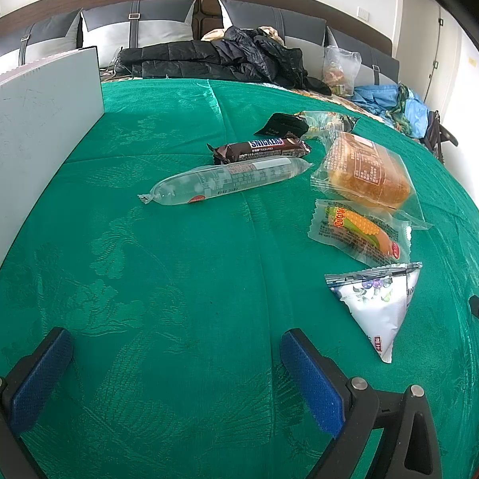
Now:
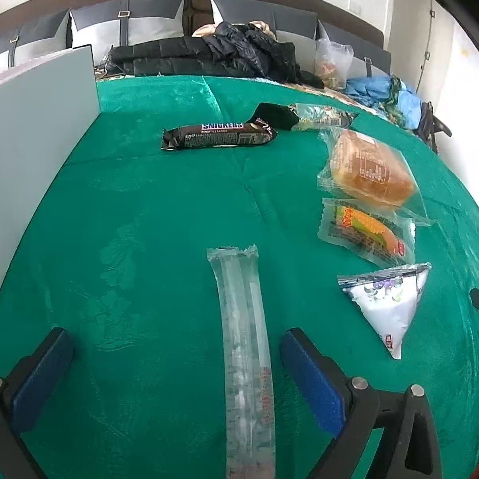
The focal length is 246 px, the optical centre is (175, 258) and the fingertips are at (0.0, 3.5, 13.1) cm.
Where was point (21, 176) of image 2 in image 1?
[23, 170]
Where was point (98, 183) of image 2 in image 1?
[95, 179]
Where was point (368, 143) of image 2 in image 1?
[365, 145]
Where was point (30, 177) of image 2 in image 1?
[32, 172]
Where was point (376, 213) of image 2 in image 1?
[371, 215]
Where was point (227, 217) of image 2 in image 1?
[217, 215]
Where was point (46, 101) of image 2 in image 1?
[51, 100]
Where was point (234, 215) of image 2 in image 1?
[224, 214]
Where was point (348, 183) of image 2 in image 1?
[343, 185]
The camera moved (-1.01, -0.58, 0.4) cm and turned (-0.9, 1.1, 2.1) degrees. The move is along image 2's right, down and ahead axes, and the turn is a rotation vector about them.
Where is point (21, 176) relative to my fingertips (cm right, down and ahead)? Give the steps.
Match in image 1: (23, 170)
Lens distortion: too large to triangulate
Depth by eye ≈ 13.7 cm
Right of the camera ≈ -10.5 cm
Down from the camera ≈ -5.6 cm
From the fingertips = (right, down, depth) − fingertips = (-10.5, -5.6, 13.7) − (0.0, 3.5, 13.1) = (-10.5, -9.1, 0.6) cm
Between the fingers? no
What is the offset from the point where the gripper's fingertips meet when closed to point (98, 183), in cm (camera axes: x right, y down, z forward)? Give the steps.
Match in image 1: (95, 179)
Lens distortion: too large to triangulate
Depth by eye ≈ 17.7 cm
Right of the camera ≈ -6.0 cm
Down from the camera ≈ -5.8 cm
From the fingertips = (right, down, depth) − fingertips = (-6.0, -5.8, 17.7) − (0.0, 3.5, 13.1) = (-6.0, -9.3, 4.6) cm
Between the fingers? no
